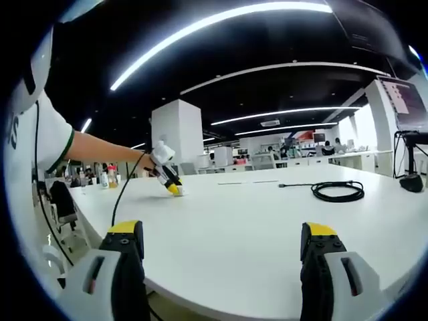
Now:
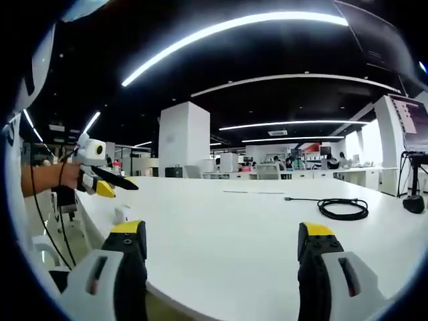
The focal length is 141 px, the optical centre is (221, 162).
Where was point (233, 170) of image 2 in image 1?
[228, 164]
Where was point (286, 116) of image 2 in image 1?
[277, 106]
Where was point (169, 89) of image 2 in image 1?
[158, 88]
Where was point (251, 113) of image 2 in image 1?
[242, 105]
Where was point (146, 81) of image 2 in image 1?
[135, 82]
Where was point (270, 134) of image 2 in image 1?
[263, 125]
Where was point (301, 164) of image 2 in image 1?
[296, 152]
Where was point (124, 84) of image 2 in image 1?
[114, 86]
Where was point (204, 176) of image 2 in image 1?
[200, 171]
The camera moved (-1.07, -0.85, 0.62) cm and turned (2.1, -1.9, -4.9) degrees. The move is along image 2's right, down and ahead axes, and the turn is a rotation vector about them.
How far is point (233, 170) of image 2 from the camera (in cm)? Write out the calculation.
Same point in image 1: (228, 164)
Lens distortion: small
Without the rotation = (228, 164) rotated by (-2.1, 1.9, 4.9) degrees = (232, 170)
Shift in x = 232 - 233 = -1 px, too small to triangulate
Depth ≈ 287.5 cm
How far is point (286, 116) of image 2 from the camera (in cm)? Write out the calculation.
Same point in image 1: (277, 106)
Lens distortion: too large to triangulate
Depth ≈ 438.0 cm
